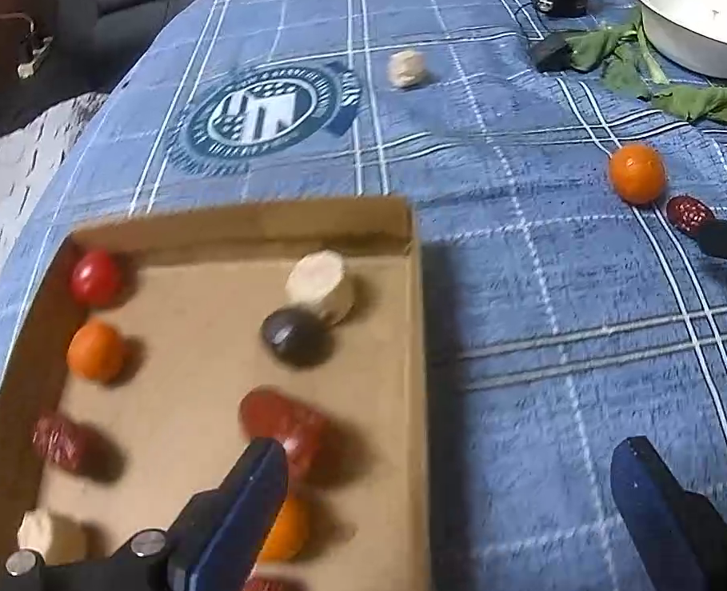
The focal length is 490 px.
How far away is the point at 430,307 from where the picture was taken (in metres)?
0.23

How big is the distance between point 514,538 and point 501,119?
25.3cm

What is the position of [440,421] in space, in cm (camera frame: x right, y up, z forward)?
(3.1, -5.2, 19.6)

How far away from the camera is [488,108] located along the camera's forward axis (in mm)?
309

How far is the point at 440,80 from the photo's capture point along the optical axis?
336 mm

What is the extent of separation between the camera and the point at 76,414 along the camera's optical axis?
0.714ft

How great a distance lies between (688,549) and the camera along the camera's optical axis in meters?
0.06

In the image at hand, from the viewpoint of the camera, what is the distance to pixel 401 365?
0.691ft

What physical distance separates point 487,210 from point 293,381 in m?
0.14

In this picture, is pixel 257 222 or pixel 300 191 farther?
pixel 300 191

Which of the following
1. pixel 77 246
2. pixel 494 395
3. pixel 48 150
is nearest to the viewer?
pixel 494 395

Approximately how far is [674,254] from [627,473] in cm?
17.6

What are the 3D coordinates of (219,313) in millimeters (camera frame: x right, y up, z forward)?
(-73, -8, 240)

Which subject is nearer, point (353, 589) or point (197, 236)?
point (353, 589)

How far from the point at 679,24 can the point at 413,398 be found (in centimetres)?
34.5

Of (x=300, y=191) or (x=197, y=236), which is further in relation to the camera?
(x=300, y=191)

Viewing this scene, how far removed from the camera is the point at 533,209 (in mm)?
251

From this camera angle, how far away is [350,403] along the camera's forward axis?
20.4 centimetres

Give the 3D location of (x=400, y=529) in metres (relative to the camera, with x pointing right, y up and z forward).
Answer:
(0.011, -0.088, 0.171)

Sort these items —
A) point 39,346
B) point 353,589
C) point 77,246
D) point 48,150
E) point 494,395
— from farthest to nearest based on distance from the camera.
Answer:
1. point 48,150
2. point 77,246
3. point 39,346
4. point 494,395
5. point 353,589

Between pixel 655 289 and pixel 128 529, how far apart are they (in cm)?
27.4

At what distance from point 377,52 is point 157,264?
245mm

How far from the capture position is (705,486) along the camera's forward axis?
157mm
